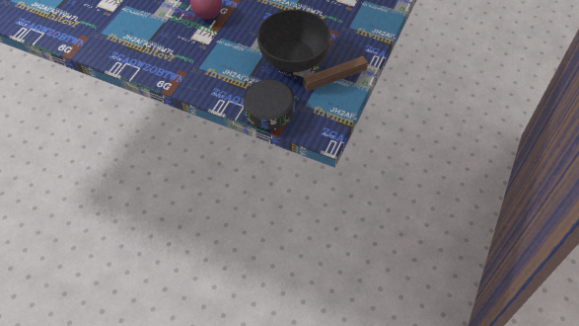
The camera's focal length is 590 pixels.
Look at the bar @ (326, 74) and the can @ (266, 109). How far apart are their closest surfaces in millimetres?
35
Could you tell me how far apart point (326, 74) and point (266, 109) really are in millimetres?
135
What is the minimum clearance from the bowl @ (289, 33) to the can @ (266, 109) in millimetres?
24
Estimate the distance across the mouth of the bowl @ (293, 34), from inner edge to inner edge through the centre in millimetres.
122
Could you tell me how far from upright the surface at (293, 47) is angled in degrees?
90
